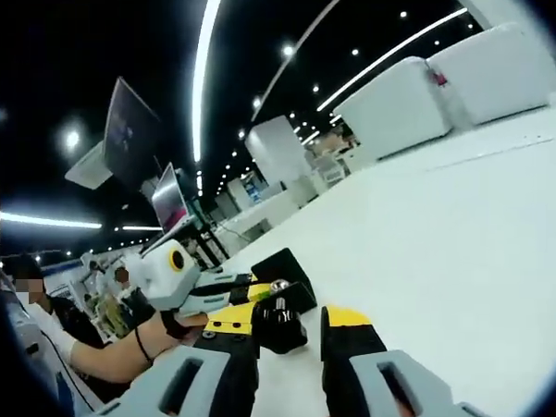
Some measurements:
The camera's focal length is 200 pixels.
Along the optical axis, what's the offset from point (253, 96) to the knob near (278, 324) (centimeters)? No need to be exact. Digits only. -351
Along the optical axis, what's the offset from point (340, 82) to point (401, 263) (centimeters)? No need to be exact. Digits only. -381
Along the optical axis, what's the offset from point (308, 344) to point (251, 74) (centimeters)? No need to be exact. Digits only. 278
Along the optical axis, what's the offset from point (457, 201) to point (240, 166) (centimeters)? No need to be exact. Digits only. 526
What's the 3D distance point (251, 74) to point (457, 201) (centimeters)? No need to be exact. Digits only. 372
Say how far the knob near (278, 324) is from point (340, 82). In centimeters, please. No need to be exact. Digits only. 524
